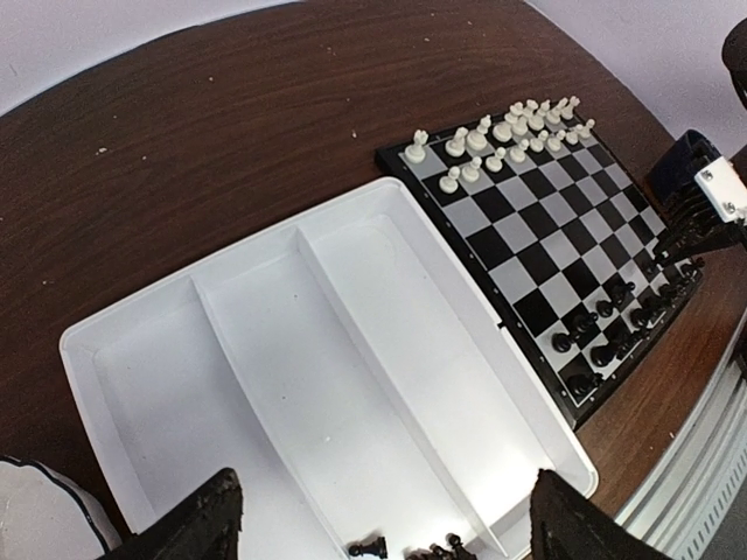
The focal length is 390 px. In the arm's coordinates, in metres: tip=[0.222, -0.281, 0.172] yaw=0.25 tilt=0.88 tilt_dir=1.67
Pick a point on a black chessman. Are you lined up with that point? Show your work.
Black chessman: pixel (455, 539)
Going straight down, the gripper lands at: (343, 477)
Error right in the image ≈ 0.075 m
Error up in the image ≈ -0.045 m
Image right, in the arm's axes = (cos(yaw), sin(yaw)) = (cos(0.25), sin(0.25)) = (0.969, 0.247)
Image up, in the arm's axes = (-sin(yaw), cos(yaw)) = (-0.247, 0.969)
Move = error right × image right + error up × image up = 0.075 × (0.969, 0.247) + (-0.045) × (-0.247, 0.969) = (0.084, -0.025) m
Goal = tip + move = (0.222, -0.281) + (0.084, -0.025) = (0.306, -0.306) m
Distance to move = √(0.084² + (-0.025)²) = 0.088 m
Lined up (within 0.02 m)? 0.088 ≥ 0.02, so no
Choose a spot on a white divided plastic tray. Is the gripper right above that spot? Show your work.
White divided plastic tray: pixel (328, 358)
Going straight down, the gripper lands at: (343, 477)
Error right in the image ≈ -0.013 m
Error up in the image ≈ 0.080 m
Image right, in the arm's axes = (cos(yaw), sin(yaw)) = (cos(0.25), sin(0.25)) = (0.969, 0.247)
Image up, in the arm's axes = (-sin(yaw), cos(yaw)) = (-0.247, 0.969)
Move = error right × image right + error up × image up = -0.013 × (0.969, 0.247) + 0.080 × (-0.247, 0.969) = (-0.032, 0.074) m
Goal = tip + move = (0.222, -0.281) + (-0.032, 0.074) = (0.190, -0.207) m
Distance to move = √((-0.032)² + 0.074²) = 0.081 m
Lined up (within 0.02 m)? 0.081 ≥ 0.02, so no
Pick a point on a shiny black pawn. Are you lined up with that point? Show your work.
Shiny black pawn: pixel (377, 547)
Going straight down, the gripper lands at: (343, 477)
Error right in the image ≈ 0.022 m
Error up in the image ≈ -0.047 m
Image right, in the arm's axes = (cos(yaw), sin(yaw)) = (cos(0.25), sin(0.25)) = (0.969, 0.247)
Image up, in the arm's axes = (-sin(yaw), cos(yaw)) = (-0.247, 0.969)
Move = error right × image right + error up × image up = 0.022 × (0.969, 0.247) + (-0.047) × (-0.247, 0.969) = (0.033, -0.040) m
Goal = tip + move = (0.222, -0.281) + (0.033, -0.040) = (0.255, -0.321) m
Distance to move = √(0.033² + (-0.040)²) = 0.052 m
Lined up (within 0.02 m)? 0.052 ≥ 0.02, so no
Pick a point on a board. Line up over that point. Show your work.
Board: pixel (553, 230)
Going straight down, the gripper lands at: (343, 477)
Error right in the image ≈ 0.177 m
Error up in the image ≈ 0.199 m
Image right, in the arm's axes = (cos(yaw), sin(yaw)) = (cos(0.25), sin(0.25)) = (0.969, 0.247)
Image up, in the arm's axes = (-sin(yaw), cos(yaw)) = (-0.247, 0.969)
Move = error right × image right + error up × image up = 0.177 × (0.969, 0.247) + 0.199 × (-0.247, 0.969) = (0.122, 0.237) m
Goal = tip + move = (0.222, -0.281) + (0.122, 0.237) = (0.344, -0.044) m
Distance to move = √(0.122² + 0.237²) = 0.267 m
Lined up before moving (within 0.02 m)? 0.267 ≥ 0.02, so no
